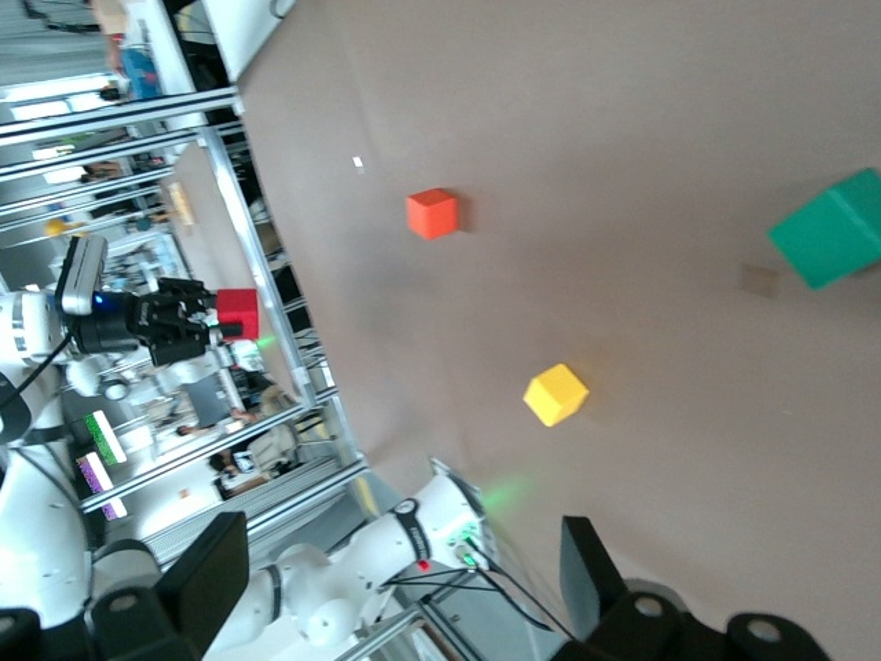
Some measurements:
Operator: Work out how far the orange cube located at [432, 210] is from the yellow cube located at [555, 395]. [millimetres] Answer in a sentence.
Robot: The 3D distance between the orange cube located at [432, 210] and the yellow cube located at [555, 395] comes to 296mm.
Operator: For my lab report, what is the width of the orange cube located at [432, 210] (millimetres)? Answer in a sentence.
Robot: The physical width of the orange cube located at [432, 210] comes out to 70mm.
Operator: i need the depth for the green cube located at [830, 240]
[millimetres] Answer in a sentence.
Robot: The z-distance from the camera to the green cube located at [830, 240] is 320mm.
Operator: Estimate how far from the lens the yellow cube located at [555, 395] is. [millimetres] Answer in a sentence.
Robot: Measured from the camera, the yellow cube located at [555, 395] is 643mm away.
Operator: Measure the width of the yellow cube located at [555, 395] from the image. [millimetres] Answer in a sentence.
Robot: The yellow cube located at [555, 395] has a width of 69mm.
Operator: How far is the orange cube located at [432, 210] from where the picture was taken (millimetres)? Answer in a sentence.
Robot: The orange cube located at [432, 210] has a depth from the camera of 724mm.
